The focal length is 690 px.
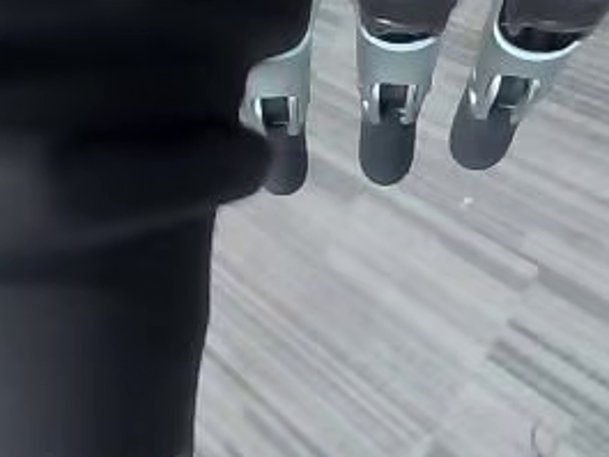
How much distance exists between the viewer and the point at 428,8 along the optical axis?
135 mm

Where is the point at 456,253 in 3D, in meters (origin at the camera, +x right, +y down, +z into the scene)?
(0.159, 0.028, 0.733)

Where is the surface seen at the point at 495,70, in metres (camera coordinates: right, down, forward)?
(0.041, -0.033, 0.156)

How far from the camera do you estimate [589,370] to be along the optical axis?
624mm

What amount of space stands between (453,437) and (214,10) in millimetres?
690

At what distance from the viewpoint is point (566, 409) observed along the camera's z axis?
2.064 feet

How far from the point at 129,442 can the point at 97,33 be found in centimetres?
2.9

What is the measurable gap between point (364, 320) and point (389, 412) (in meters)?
0.108

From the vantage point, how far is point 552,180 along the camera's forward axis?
68.6cm

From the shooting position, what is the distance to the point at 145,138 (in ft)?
0.173

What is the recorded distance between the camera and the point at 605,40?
68.3 centimetres

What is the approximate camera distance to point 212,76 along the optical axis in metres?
0.059

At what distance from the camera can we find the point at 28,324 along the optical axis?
4.7 cm

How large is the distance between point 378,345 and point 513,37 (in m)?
0.647

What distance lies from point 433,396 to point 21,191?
70.5 centimetres

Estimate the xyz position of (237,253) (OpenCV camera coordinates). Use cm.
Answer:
(-8.7, 3.5, 92.0)

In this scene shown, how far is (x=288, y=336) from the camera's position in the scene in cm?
84.1
